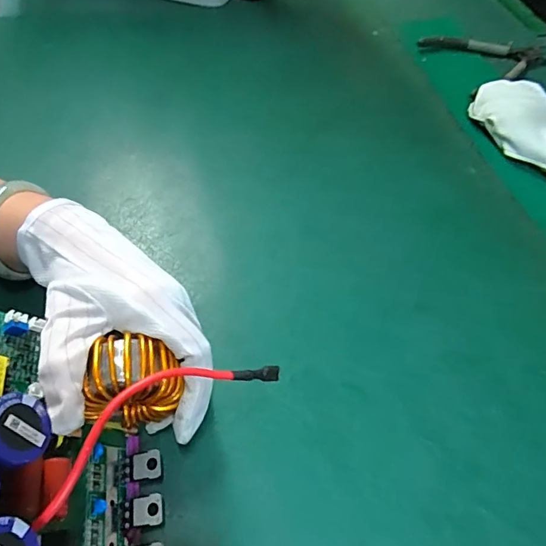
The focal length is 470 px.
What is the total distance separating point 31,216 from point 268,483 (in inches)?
8.67

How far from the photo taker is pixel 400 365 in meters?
0.347

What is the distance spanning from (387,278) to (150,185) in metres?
0.223

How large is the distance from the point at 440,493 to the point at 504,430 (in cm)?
6.3

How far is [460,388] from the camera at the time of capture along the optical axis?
0.341 meters

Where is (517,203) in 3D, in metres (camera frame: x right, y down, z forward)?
(0.214, -0.062, 0.461)

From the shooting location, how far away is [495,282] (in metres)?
0.397

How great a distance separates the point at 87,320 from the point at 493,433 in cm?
26.4

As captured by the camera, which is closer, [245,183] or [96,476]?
[96,476]

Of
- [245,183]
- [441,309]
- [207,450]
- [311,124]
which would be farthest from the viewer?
[311,124]

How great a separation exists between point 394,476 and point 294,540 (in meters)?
0.075

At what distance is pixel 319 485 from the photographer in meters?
0.294

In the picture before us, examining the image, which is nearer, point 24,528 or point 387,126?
point 24,528

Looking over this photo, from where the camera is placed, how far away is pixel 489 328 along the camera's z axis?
1.225 ft

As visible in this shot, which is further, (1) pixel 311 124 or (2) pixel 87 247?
(1) pixel 311 124

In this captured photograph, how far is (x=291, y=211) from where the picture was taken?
41.9 cm

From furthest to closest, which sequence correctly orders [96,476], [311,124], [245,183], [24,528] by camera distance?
[311,124] > [245,183] > [96,476] > [24,528]

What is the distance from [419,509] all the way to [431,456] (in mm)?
34

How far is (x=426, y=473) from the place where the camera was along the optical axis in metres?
0.305

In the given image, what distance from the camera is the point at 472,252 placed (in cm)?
41.1

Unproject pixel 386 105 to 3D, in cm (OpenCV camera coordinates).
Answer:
(11.1, -16.9, 50.5)

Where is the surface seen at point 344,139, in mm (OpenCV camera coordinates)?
(64, -126, 466)

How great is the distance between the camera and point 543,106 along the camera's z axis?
508 mm
